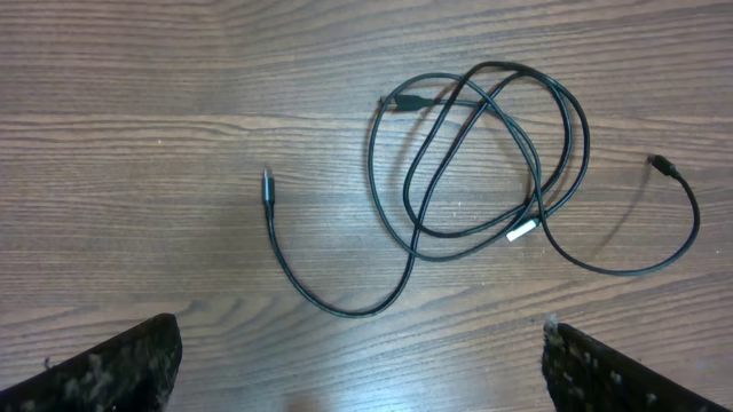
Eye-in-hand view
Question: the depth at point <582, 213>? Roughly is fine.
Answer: 0.37 meters

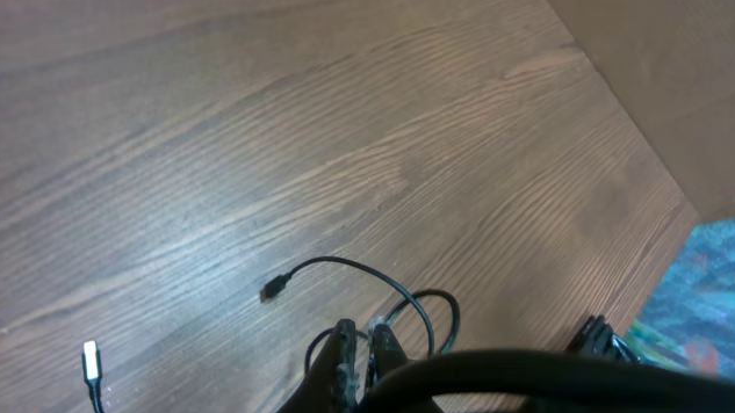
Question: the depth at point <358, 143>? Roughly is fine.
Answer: 0.47 meters

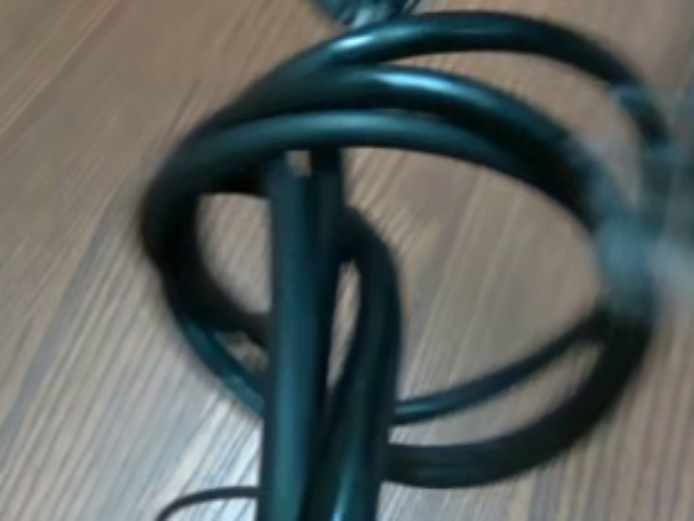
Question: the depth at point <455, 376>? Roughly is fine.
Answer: 0.43 meters

